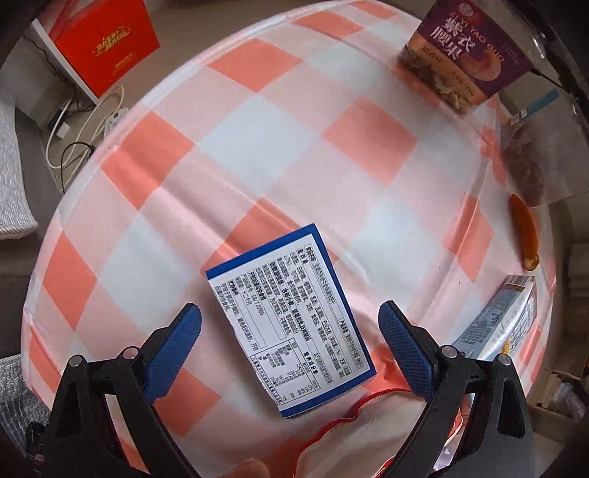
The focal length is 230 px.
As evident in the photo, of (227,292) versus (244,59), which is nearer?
(227,292)

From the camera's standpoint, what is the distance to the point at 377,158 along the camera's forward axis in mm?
130

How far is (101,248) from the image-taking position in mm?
107

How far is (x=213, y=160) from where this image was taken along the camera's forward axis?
0.120 metres

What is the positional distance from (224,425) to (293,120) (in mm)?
198

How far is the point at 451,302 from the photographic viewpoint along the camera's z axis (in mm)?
124

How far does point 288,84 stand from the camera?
0.131 m

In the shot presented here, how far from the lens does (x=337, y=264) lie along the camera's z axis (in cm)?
12.0

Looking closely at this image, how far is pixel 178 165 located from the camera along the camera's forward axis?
118mm

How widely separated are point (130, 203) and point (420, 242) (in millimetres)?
182

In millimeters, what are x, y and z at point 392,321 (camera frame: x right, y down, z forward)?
(47, 36, 93)

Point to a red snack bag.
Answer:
(367, 423)

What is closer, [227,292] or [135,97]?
[227,292]

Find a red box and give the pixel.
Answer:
(103, 40)

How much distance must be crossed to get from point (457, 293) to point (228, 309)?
147 mm

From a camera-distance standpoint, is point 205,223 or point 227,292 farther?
point 205,223

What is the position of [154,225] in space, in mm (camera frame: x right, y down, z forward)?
(-77, -11, 113)

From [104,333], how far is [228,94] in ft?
0.590

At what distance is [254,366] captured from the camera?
9.4cm
